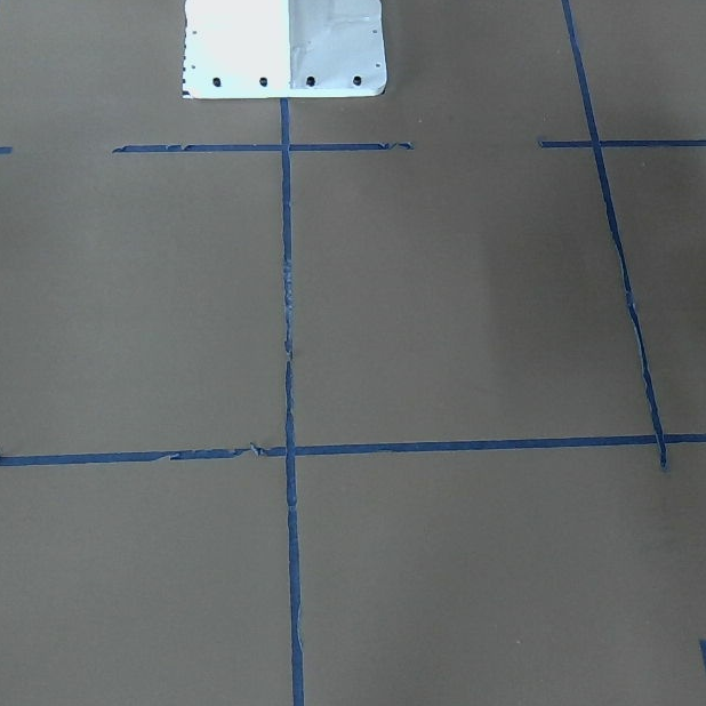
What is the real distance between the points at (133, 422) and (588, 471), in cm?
48.6
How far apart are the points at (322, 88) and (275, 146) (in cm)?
10.3
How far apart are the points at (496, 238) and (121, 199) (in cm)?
45.5
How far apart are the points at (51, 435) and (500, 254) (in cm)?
54.4
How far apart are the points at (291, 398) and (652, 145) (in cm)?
57.9
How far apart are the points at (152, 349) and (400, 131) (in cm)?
42.2
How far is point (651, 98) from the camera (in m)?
1.058
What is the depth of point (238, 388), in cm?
85.8
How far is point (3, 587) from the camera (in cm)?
76.4
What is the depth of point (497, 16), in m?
1.108
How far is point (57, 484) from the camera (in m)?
0.810
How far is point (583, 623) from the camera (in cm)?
77.6
